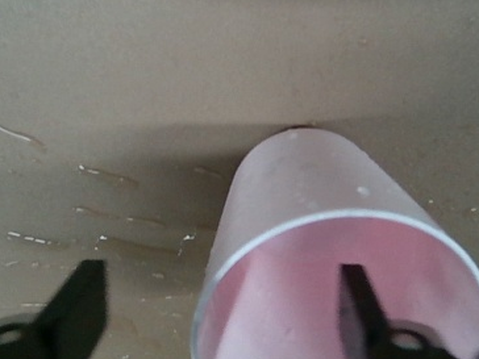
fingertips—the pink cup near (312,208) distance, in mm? 64
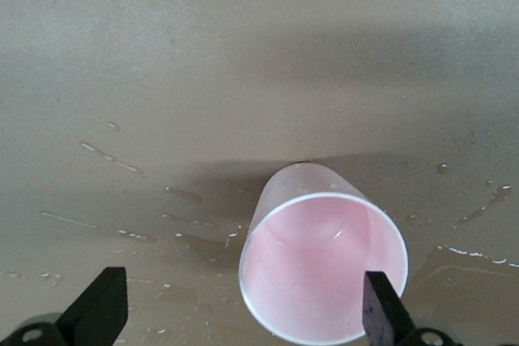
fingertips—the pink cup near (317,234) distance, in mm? 109
